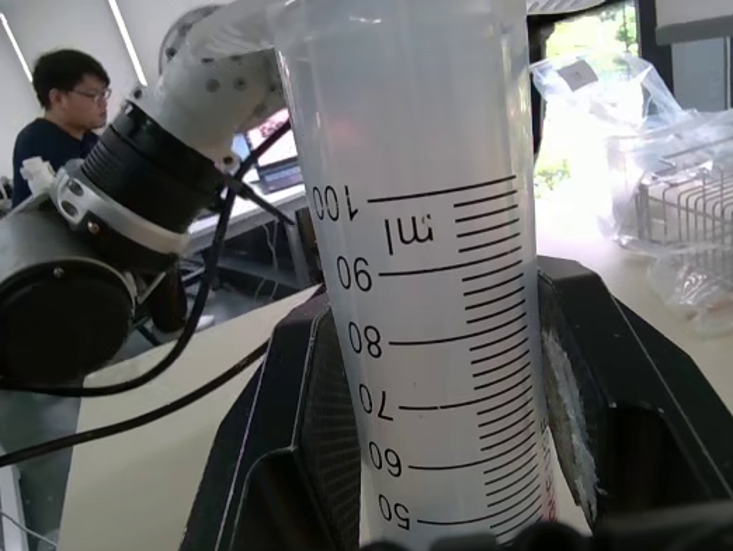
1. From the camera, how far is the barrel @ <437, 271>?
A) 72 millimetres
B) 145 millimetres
A
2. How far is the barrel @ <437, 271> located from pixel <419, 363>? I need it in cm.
1.3 centimetres
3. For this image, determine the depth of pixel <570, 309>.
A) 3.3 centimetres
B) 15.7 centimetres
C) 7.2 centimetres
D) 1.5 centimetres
C
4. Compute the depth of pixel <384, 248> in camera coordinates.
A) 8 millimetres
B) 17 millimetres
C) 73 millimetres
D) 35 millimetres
C
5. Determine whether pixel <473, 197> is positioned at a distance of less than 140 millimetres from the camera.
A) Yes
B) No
A
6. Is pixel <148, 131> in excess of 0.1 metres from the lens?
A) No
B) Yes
B
